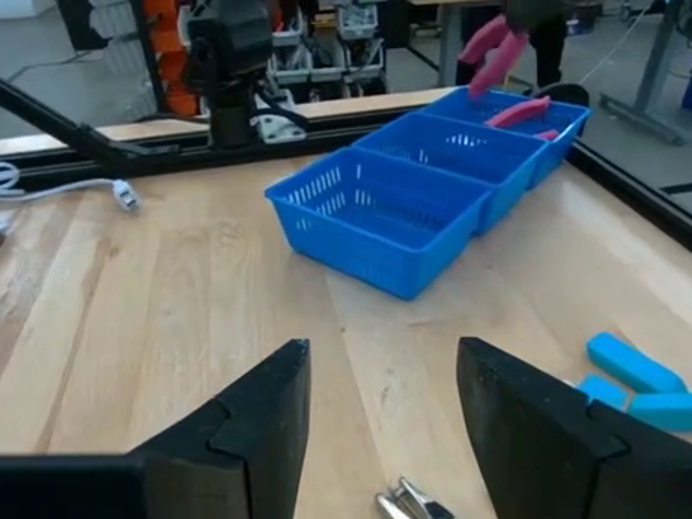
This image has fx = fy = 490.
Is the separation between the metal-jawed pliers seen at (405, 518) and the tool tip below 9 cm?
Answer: nope
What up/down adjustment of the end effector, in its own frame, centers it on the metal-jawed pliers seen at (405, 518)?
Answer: down: 13.8 cm
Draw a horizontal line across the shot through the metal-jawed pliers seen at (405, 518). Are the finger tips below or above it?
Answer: above
